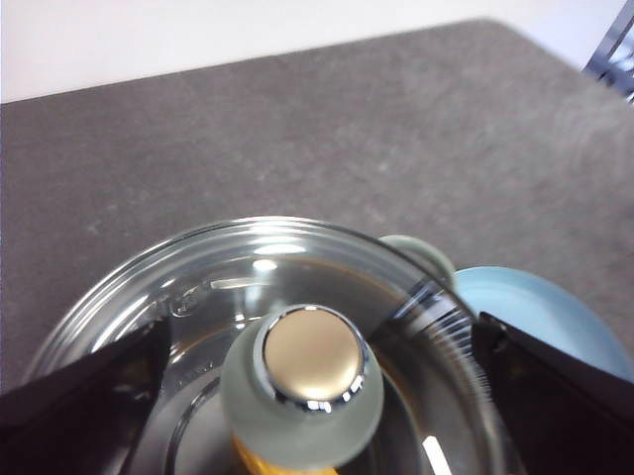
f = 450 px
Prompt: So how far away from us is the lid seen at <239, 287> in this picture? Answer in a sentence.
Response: From where the picture was taken, the lid seen at <239, 287> is about 0.284 m away.

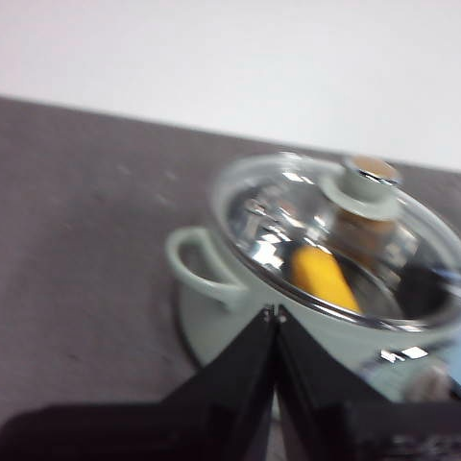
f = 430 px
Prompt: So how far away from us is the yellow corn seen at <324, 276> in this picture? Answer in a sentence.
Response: From where the picture was taken, the yellow corn seen at <324, 276> is about 0.394 m away.

